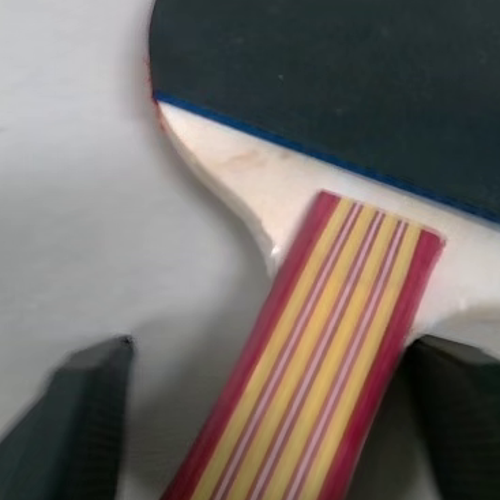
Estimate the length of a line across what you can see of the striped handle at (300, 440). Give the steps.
Real size ≈ 2.3 cm
Edges: (221, 397), (352, 468)
Apparent size = √((352 - 221)² + (468 - 397)²) = 149 px
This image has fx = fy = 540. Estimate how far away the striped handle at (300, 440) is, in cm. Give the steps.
Depth = focal length · real size / apparent size = 540 · 2.3 / 149 = 8.3 cm
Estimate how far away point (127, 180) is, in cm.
12.8
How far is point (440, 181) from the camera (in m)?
0.114
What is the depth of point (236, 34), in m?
0.137
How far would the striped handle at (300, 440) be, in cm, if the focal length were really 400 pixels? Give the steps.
Depth = focal length · real size / apparent size = 400 · 2.3 / 149 = 6.2 cm
